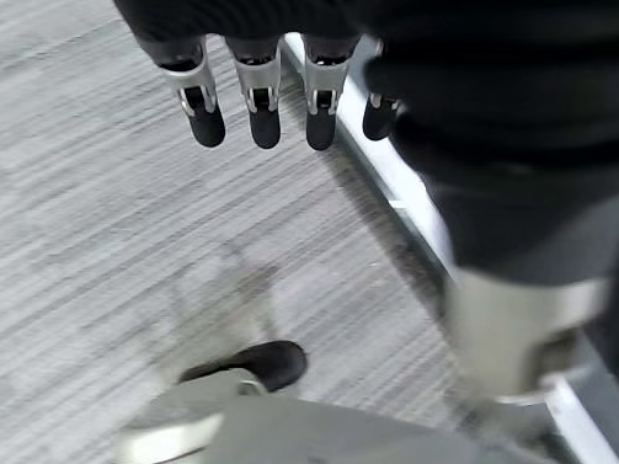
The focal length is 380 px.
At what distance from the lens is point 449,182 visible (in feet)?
0.268

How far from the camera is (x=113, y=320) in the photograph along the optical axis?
0.564 m

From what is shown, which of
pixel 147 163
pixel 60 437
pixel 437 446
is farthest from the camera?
pixel 147 163

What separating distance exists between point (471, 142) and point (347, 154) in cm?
56.9

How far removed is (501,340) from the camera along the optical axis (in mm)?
120

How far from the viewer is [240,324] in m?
0.581

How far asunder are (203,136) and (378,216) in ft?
1.631

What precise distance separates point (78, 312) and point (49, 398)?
0.118m

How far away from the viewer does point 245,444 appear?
0.213 meters

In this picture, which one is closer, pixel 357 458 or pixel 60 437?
pixel 357 458

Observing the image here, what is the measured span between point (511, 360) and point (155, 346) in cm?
54.0

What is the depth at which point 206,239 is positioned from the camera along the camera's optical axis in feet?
1.983

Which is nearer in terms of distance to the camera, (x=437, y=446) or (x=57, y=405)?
(x=437, y=446)

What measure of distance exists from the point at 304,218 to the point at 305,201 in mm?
30

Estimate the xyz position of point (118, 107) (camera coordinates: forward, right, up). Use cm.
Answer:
(63.8, -31.5, 20.6)

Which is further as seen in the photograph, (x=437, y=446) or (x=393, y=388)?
(x=393, y=388)

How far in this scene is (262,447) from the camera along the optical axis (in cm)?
20.5

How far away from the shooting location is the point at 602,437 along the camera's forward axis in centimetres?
45.2

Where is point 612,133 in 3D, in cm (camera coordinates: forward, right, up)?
(6.5, 5.2, 1.7)

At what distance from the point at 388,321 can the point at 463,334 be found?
0.490 metres

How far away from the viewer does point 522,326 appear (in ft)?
0.371

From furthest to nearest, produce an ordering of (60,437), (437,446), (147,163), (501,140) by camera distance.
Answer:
(147,163) → (60,437) → (437,446) → (501,140)

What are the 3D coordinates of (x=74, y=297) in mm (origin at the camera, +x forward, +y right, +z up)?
(565, -343, -95)
